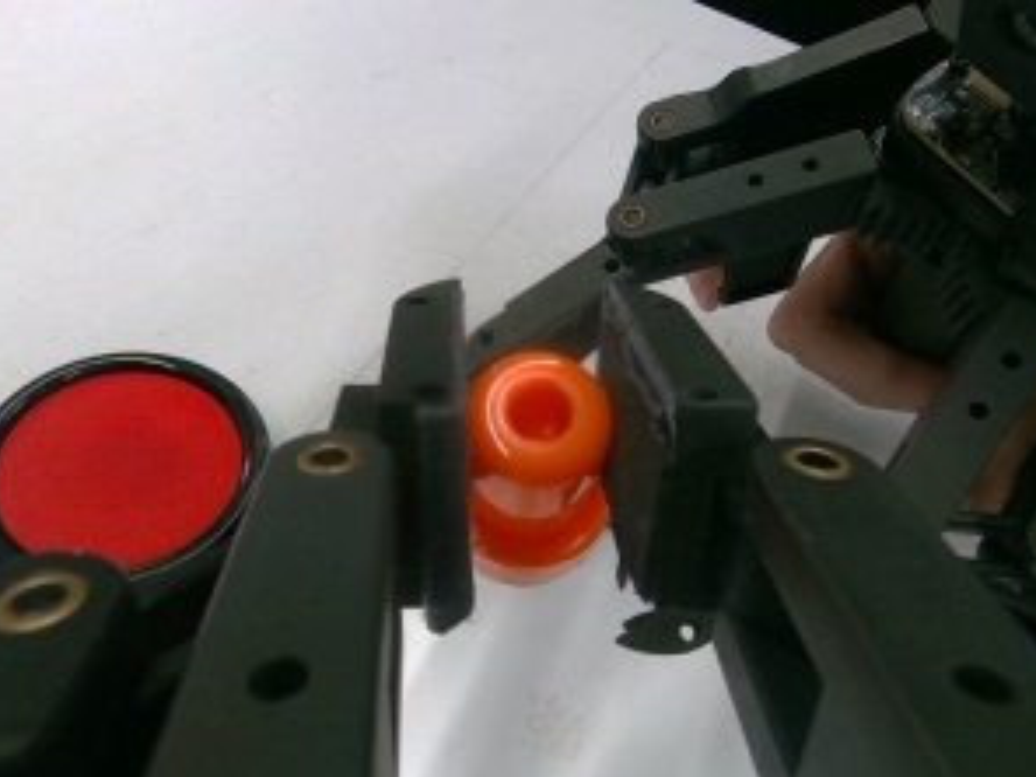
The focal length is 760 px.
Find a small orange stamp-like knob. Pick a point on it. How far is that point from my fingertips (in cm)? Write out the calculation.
Where the fingertips would meet: pixel (513, 387), depth ≈ 10.8 cm
Small orange stamp-like knob: pixel (537, 400), depth ≈ 10.6 cm
Forward = object depth - fingertip depth = 10.6 - 10.8 = -0.2 cm
Right of the fingertips ≈ 0.3 cm
Down from the fingertips ≈ 0.2 cm
Total distance = sqrt(forward^2 + right^2 + down^2) = sqrt((-0.2)^2 + 0.3^2 + 0.2^2) = 0.4 cm
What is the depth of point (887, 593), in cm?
6.0
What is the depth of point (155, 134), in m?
0.267
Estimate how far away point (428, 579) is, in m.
0.090
